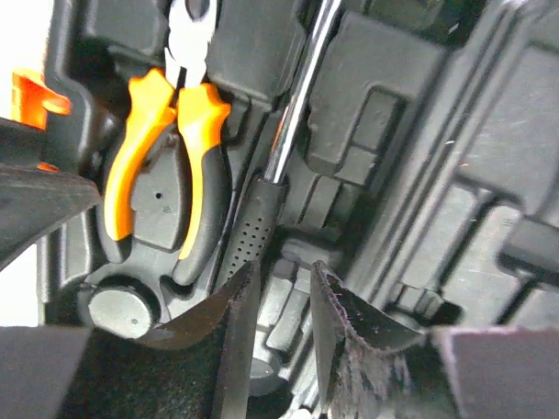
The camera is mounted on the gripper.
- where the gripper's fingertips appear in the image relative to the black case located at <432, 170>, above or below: below
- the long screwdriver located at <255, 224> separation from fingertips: 2.6 cm
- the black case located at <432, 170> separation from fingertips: 7.0 cm
